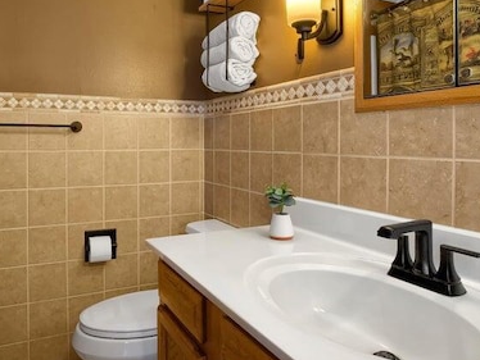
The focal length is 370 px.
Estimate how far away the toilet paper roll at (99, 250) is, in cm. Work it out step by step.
Endpoints: (101, 235), (101, 262)
Physical size ≈ 13.0 cm
Apparent size = 262 - 235 = 27 px
Depth = focal length * physical size / apparent size = 370 * 13.0 / 27 = 178.1 cm
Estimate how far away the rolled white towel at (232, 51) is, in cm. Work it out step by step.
Endpoints: (201, 55), (258, 50)
Physical size ≈ 25.2 cm
Apparent size = sqrt((258 - 201)^2 + (55 - 50)^2) = 57 px
Depth = focal length * physical size / apparent size = 370 * 25.2 / 57 = 163.6 cm
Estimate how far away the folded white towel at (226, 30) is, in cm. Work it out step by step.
Endpoints: (203, 39), (258, 29)
Physical size ≈ 24.1 cm
Apparent size = sqrt((258 - 203)^2 + (39 - 29)^2) = 56 px
Depth = focal length * physical size / apparent size = 370 * 24.1 / 56 = 159.2 cm
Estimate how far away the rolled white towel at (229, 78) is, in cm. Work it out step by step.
Endpoints: (201, 75), (257, 75)
Physical size ≈ 24.4 cm
Apparent size = 257 - 201 = 56 px
Depth = focal length * physical size / apparent size = 370 * 24.4 / 56 = 161.2 cm
